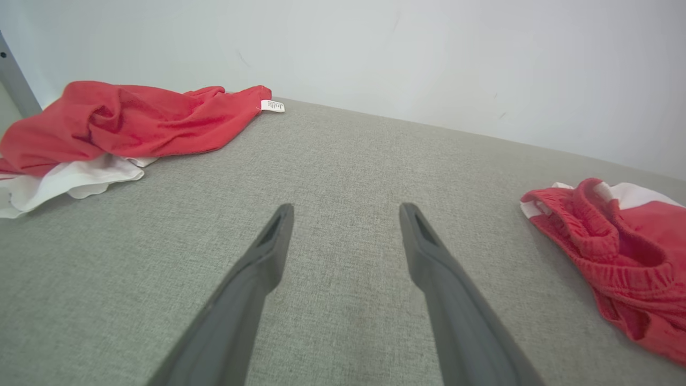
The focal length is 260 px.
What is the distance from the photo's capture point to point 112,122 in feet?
0.752

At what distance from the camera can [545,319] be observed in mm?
172

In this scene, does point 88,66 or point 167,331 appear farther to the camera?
point 88,66

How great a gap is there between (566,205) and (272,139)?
303 mm

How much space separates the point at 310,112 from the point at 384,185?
0.661 ft

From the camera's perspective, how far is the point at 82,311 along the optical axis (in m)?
0.149

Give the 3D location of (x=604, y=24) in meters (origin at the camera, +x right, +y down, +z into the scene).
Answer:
(0.471, -0.323, 0.434)

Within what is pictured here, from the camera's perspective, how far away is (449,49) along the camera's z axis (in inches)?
19.55

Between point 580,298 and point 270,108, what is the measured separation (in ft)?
1.280

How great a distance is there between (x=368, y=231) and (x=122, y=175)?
22.3cm

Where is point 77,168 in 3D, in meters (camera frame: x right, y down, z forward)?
(-0.227, -0.030, 0.211)

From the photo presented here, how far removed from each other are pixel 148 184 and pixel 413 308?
24.6cm

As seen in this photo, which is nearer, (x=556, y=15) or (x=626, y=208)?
(x=626, y=208)

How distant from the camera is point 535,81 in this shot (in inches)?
19.90

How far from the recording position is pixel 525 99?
528mm

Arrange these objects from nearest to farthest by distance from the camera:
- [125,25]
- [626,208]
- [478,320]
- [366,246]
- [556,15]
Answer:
[478,320] → [366,246] → [626,208] → [556,15] → [125,25]

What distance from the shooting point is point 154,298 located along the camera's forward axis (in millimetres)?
159

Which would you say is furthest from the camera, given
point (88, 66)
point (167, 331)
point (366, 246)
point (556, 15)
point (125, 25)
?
point (88, 66)

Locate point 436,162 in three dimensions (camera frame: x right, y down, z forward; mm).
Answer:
(109, -48, 302)

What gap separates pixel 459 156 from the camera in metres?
0.323

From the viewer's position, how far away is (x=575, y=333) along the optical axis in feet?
0.548

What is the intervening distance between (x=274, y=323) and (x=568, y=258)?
239 mm

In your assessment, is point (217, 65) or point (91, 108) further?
point (217, 65)
